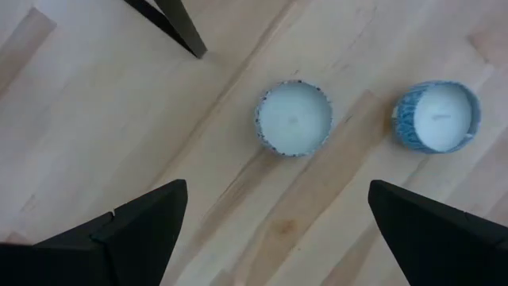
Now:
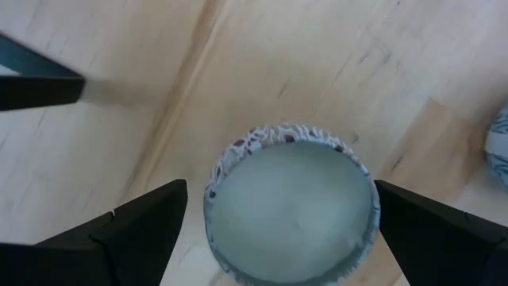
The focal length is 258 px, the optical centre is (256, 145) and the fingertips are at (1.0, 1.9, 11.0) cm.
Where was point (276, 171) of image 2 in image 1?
[290, 97]
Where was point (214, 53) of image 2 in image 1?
[269, 46]
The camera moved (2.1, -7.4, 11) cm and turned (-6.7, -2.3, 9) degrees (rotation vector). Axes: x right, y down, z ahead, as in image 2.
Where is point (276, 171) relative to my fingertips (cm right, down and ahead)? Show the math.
Same point in image 1: (290, 97)
Lens distortion: small
With the camera's turn undone = (290, 97) rotated by (6.7, 2.3, -9) degrees = (291, 59)
Shift in y = 59 - 171 = -112 px
Pixels from centre = 59 - 145 = -86 px
Depth = (focal length * move down - pixels from centre * move ahead) / shift = (258 * (-7.4) - (-86) * 11) / (-112) = (-1909.2 - (-946)) / (-112) = -963.2 / (-112) = 8.6 cm
Right of the camera = (x - centre x) * depth / focal length = (276 - 256) * 8.6 / 258 = 0.7 cm
Down from the camera = (y - centre y) * depth / focal length = (171 - 145) * 8.6 / 258 = 0.9 cm
From the fingertips = (right, down, depth) - fingertips = (0.7, 0.9, 8.6) - (1.0, 1.9, 11.0) = (-0.3, -1.0, -2.4) cm
Between the fingers? maybe
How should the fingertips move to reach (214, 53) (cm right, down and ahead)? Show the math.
Same point in image 1: (269, 46)
Lens distortion: small
With the camera's turn undone = (269, 46) rotated by (6.7, 2.3, -9) degrees = (261, 8)
Shift in x = 261 - 214 = 47 px
Pixels from centre = 261 - 256 = 5 px
Depth = (focal length * move right - pixels from centre * move ahead) / shift = (258 * 2.1 - 5 * 11) / 47 = (541.8 - 55) / 47 = 486.8 / 47 = 10.4 cm
Right of the camera = (x - centre x) * depth / focal length = (214 - 256) * 10.4 / 258 = -1.7 cm
Down from the camera = (y - centre y) * depth / focal length = (53 - 145) * 10.4 / 258 = -3.7 cm
From the fingertips = (right, down, depth) - fingertips = (-1.7, -3.7, 10.4) - (1.0, 1.9, 11.0) = (-2.7, -5.6, -0.6) cm
Between the fingers? no
